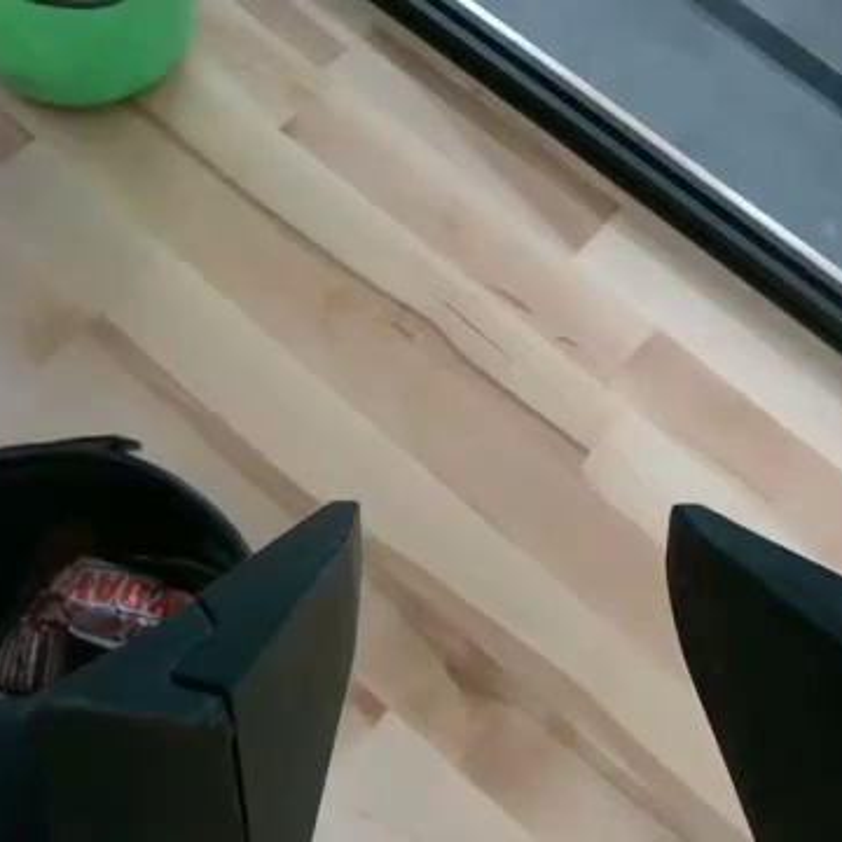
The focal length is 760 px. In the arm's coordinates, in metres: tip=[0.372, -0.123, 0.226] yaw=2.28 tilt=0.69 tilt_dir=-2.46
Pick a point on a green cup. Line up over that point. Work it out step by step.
Green cup: at (73, 54)
Going straight down, the gripper lands at: (473, 631)
Offset right in the picture ≈ -0.183 m
Offset up in the picture ≈ 0.244 m
Picture right, in the arm's axes = (cos(yaw), sin(yaw)) = (cos(2.28), sin(2.28)) = (-0.651, 0.759)
Picture up, in the arm's axes = (-sin(yaw), cos(yaw)) = (-0.759, -0.651)
Move = offset right · picture right + offset up · picture up = -0.183 · (-0.651, 0.759) + 0.244 · (-0.759, -0.651) = (-0.066, -0.298) m
Target = tip + move = (0.372, -0.123) + (-0.066, -0.298) = (0.306, -0.421) m
Length of the move = √((-0.066)² + (-0.298)²) = 0.305 m
Already lined up (within 0.02 m)? 0.305 ≥ 0.02, so no
